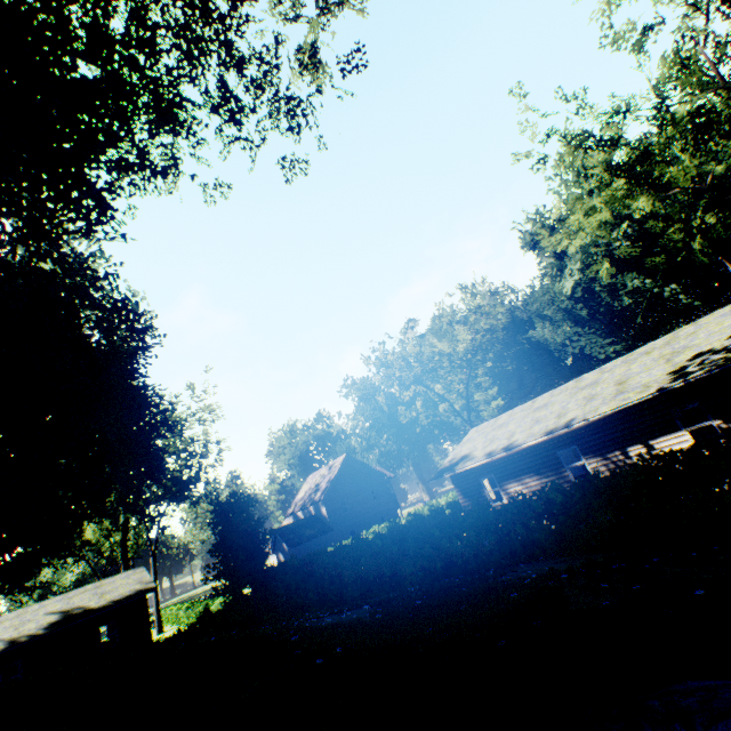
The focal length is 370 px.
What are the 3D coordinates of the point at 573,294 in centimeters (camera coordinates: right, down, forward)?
(3037, -1040, 5325)

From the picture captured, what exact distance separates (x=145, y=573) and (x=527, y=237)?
222 feet

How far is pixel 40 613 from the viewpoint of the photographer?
26.5 metres

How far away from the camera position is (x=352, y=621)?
170 inches

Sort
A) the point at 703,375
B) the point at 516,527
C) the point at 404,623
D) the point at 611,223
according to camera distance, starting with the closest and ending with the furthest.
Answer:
the point at 404,623 → the point at 516,527 → the point at 703,375 → the point at 611,223

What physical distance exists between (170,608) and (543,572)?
172 feet

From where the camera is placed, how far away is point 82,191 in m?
14.3

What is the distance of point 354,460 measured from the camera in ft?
160

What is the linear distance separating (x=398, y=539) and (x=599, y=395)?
11.6 meters

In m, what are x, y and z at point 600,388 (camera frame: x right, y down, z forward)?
(11.42, 1.14, 17.78)

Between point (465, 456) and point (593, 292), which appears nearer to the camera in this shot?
point (465, 456)

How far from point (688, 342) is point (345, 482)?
3806cm

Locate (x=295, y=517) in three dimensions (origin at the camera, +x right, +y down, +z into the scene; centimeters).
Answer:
(-941, 2043, 4897)

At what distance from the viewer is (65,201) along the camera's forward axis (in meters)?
13.1

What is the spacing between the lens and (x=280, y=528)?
41531 mm

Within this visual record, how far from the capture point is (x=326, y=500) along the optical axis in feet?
143

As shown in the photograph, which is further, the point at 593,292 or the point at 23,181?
the point at 593,292

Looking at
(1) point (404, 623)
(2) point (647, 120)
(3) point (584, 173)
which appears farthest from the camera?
(3) point (584, 173)

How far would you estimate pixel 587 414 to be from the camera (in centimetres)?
1603

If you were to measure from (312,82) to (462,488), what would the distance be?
21352 millimetres

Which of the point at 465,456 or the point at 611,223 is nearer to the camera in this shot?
the point at 465,456

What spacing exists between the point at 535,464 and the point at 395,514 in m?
33.0

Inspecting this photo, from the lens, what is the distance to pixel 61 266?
12.7 meters
